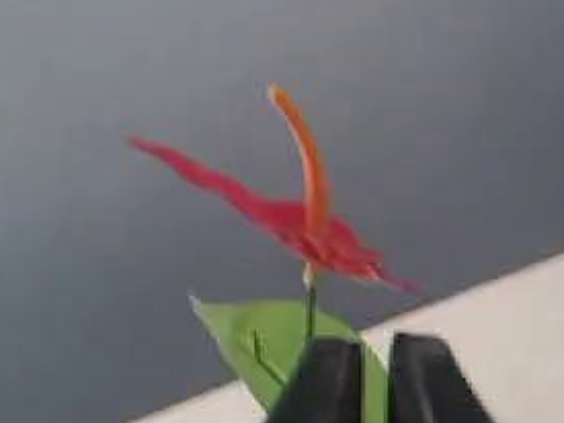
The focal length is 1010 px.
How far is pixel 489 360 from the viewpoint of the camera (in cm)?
61.9

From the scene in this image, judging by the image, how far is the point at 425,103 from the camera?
97.9 centimetres

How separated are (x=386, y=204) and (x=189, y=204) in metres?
0.194

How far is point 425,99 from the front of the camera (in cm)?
97.7

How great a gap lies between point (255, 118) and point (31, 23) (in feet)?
0.720

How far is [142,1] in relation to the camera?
3.075ft

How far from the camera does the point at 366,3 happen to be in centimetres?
94.5

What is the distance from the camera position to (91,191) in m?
0.990

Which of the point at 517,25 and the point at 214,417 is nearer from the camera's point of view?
the point at 214,417

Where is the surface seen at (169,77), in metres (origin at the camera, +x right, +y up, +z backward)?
(-0.106, 0.127, -0.960)

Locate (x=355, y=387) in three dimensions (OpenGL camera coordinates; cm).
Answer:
(0.8, -1.8, -10.3)

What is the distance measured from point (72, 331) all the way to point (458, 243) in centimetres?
39.2

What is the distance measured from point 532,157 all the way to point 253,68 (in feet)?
0.964

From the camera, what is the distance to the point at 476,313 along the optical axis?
0.678 metres

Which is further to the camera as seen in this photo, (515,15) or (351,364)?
(515,15)

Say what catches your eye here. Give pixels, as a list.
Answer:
- red flower (288, 214)

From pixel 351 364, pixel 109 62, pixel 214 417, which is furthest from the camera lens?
pixel 109 62

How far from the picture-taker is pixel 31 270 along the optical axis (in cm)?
101.1
